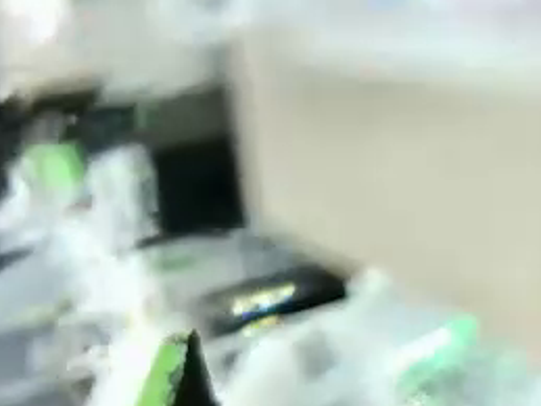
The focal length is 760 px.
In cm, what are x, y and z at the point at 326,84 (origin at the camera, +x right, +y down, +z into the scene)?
(6.1, -13.0, 83.6)

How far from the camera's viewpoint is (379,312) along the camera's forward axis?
98.2 cm

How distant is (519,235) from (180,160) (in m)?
1.427

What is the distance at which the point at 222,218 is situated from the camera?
206.2 centimetres

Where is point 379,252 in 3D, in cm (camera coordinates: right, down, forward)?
(11.7, 5.4, 82.0)

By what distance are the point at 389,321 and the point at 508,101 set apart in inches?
17.77

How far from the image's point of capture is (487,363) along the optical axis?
36.12 inches

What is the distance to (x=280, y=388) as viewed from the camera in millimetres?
890

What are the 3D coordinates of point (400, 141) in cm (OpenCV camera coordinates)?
(12.7, -6.0, 73.9)

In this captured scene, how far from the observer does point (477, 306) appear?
69.1cm

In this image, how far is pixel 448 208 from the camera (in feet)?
2.288

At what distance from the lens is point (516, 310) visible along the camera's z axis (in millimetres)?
646

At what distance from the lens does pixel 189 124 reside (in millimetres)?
2148

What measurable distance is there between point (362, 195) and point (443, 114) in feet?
0.581

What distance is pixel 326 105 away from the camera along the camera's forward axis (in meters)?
0.844
